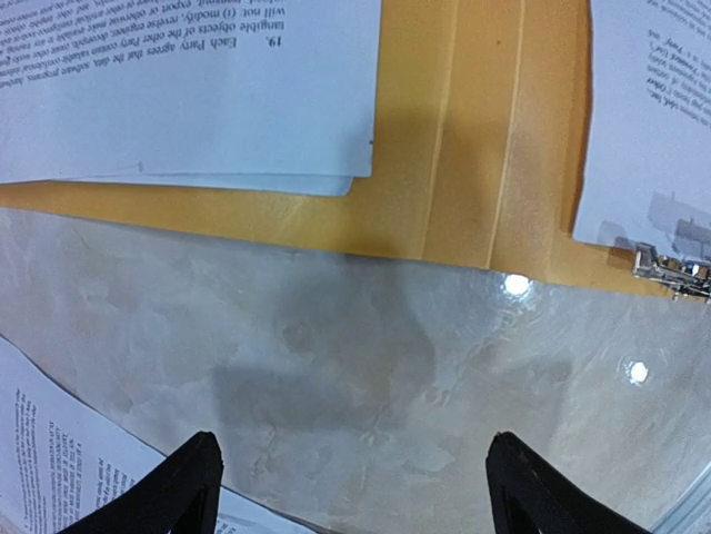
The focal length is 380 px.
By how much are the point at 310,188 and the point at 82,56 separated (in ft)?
0.288

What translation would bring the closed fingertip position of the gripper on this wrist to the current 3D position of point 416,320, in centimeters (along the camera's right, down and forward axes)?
(1.9, -3.4, 2.3)

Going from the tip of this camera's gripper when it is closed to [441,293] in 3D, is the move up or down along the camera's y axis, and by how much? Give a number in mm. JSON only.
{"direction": "up", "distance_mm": 43}

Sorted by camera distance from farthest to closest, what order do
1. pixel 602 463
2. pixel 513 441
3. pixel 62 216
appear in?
pixel 602 463
pixel 62 216
pixel 513 441

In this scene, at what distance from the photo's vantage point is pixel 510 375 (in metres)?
0.121

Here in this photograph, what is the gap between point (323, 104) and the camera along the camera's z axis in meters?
0.091

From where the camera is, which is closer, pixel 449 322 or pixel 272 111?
pixel 272 111

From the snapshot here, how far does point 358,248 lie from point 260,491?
0.112 meters

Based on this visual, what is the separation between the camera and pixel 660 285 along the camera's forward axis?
10.7 centimetres

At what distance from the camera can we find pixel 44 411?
4.99 inches

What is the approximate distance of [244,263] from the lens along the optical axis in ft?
0.366

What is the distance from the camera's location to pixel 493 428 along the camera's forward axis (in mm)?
127

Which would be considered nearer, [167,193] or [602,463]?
[167,193]

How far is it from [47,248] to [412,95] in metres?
0.138

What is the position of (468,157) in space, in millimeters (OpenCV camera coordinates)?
(32, -29, 100)

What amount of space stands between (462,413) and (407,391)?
2.4cm

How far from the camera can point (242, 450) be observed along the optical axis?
0.130m

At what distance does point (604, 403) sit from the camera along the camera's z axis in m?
0.126

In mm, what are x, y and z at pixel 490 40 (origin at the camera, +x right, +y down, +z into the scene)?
(39, -63, 91)

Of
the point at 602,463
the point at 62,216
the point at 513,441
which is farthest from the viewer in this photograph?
the point at 602,463

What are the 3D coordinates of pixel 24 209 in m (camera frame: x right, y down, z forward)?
(-0.125, -0.020, 0.106)

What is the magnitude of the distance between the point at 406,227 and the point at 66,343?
13.7 cm

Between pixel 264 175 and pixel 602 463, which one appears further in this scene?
pixel 602 463

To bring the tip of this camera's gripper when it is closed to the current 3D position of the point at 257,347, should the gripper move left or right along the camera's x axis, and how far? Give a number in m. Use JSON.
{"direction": "left", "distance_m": 0.031}

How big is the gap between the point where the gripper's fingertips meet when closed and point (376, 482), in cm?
5.5

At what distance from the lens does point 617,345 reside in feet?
0.392

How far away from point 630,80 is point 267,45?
0.364ft
